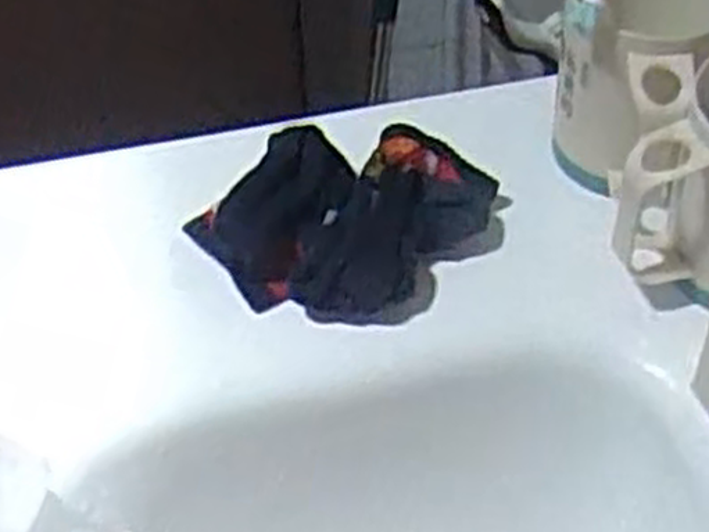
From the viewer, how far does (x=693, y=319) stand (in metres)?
0.51

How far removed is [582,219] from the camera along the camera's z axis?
561 millimetres

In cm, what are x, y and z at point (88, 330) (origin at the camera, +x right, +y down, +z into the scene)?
(-13.0, 3.1, 53.7)

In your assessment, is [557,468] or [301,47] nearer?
[557,468]

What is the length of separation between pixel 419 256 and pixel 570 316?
0.250ft

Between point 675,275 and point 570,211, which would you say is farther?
point 570,211

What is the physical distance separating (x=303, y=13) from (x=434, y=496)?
928mm

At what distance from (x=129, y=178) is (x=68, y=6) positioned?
3.250 feet

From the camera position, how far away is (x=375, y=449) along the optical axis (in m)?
0.53

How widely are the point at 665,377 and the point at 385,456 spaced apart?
0.441ft

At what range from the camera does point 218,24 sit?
142.8 cm

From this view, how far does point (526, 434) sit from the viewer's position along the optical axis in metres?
0.53

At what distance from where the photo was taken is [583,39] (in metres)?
0.49

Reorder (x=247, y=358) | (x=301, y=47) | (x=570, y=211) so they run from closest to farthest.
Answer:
(x=247, y=358) < (x=570, y=211) < (x=301, y=47)

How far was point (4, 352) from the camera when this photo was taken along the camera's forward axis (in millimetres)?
550

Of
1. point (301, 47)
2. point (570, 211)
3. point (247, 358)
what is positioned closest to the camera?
point (247, 358)

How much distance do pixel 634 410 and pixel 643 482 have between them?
0.04 metres

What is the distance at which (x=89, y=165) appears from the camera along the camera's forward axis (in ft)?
1.90

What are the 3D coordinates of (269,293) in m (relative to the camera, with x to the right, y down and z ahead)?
(-0.040, 0.013, 0.521)

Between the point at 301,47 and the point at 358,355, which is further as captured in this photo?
the point at 301,47

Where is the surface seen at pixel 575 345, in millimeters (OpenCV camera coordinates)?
(102, 37, 518)

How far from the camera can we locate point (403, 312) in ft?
1.71
